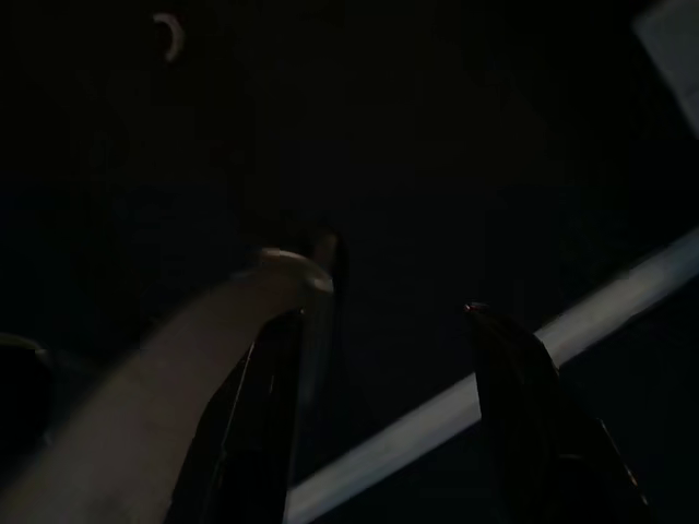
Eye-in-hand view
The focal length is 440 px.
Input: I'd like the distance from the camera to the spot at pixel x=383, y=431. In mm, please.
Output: Roughly 627 mm from the viewpoint.
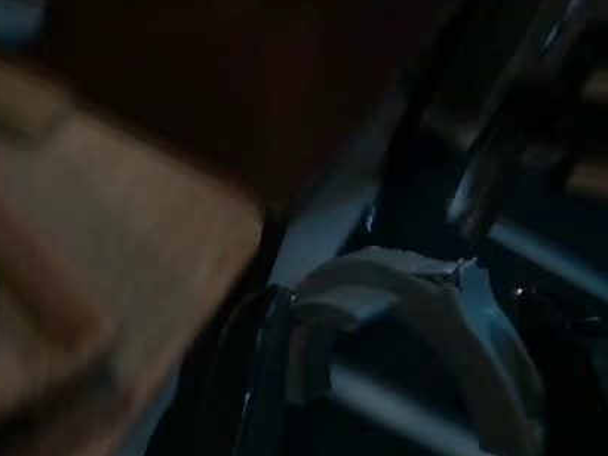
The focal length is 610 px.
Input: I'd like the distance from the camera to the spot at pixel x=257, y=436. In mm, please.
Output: Roughly 75 mm from the viewpoint.
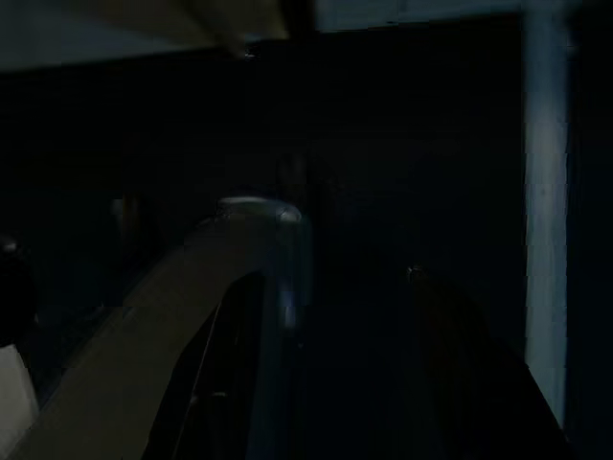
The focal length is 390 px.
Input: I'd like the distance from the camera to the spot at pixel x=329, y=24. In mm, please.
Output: Roughly 554 mm from the viewpoint.
